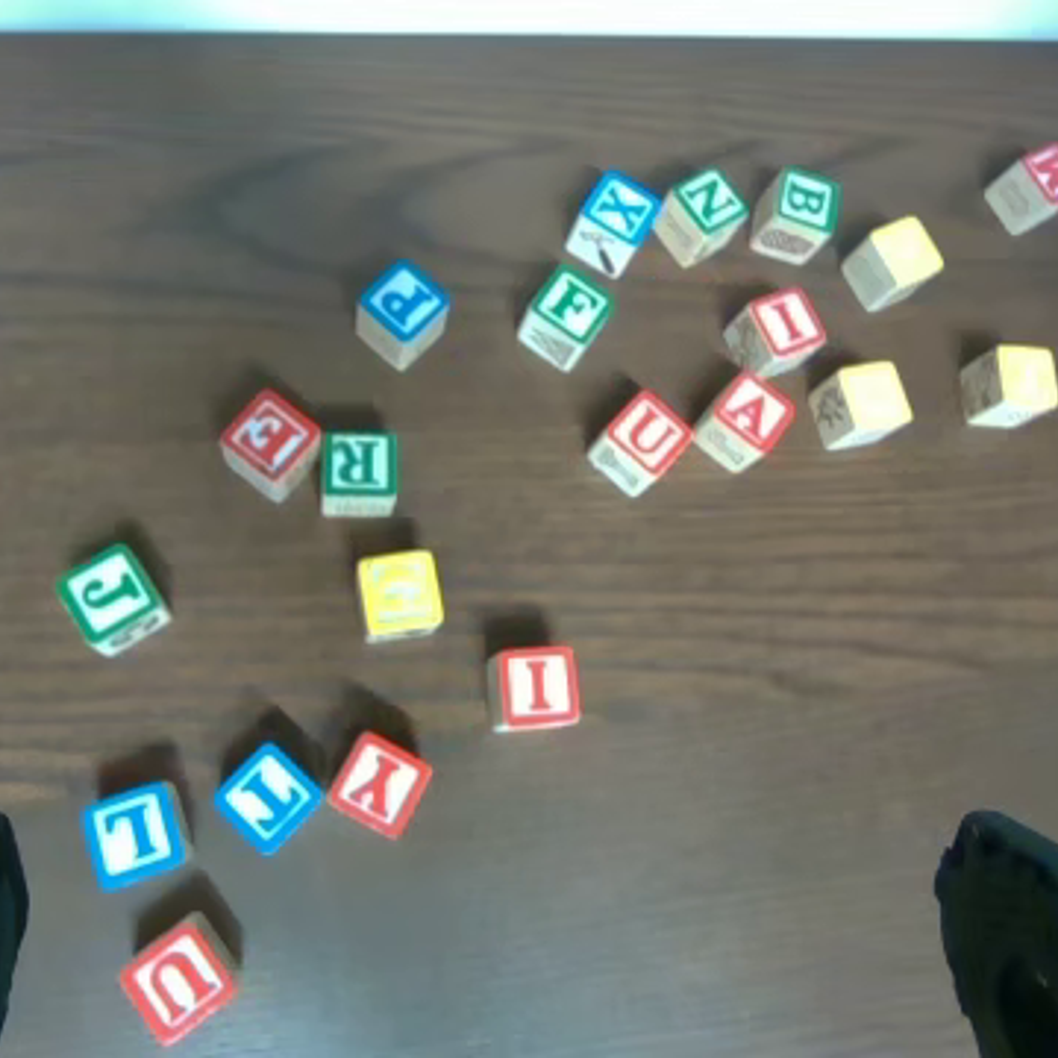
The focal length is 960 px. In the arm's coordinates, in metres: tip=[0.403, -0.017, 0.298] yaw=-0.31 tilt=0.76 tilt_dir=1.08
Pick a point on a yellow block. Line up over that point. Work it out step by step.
Yellow block: at (398, 583)
Spot straight below the gripper: (340, 823)
Error right in the picture ≈ 0.017 m
Error up in the picture ≈ 0.092 m
Picture right, in the arm's axes = (cos(yaw), sin(yaw)) = (cos(-0.31), sin(-0.31)) = (0.952, -0.305)
Picture up, in the arm's axes = (-sin(yaw), cos(yaw)) = (0.305, 0.952)
Move = error right × picture right + error up × picture up = 0.017 × (0.952, -0.305) + 0.092 × (0.305, 0.952) = (0.044, 0.082) m
New position = tip + move = (0.403, -0.017) + (0.044, 0.082) = (0.447, 0.065) m
Distance to move = √(0.044² + 0.082²) = 0.093 m
Lined up before the move (within 0.02 m)? 0.093 ≥ 0.02, so no
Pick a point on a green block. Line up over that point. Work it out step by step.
Green block: at (809, 192)
Spot straight below the gripper: (340, 823)
Error right in the picture ≈ 0.210 m
Error up in the picture ≈ 0.293 m
Picture right, in the arm's axes = (cos(yaw), sin(yaw)) = (cos(-0.31), sin(-0.31)) = (0.952, -0.305)
Picture up, in the arm's axes = (-sin(yaw), cos(yaw)) = (0.305, 0.952)
Move = error right × picture right + error up × picture up = 0.210 × (0.952, -0.305) + 0.293 × (0.305, 0.952) = (0.289, 0.215) m
New position = tip + move = (0.403, -0.017) + (0.289, 0.215) = (0.692, 0.198) m
Distance to move = √(0.289² + 0.215²) = 0.360 m
Lined up before the move (within 0.02 m)? 0.360 ≥ 0.02, so no
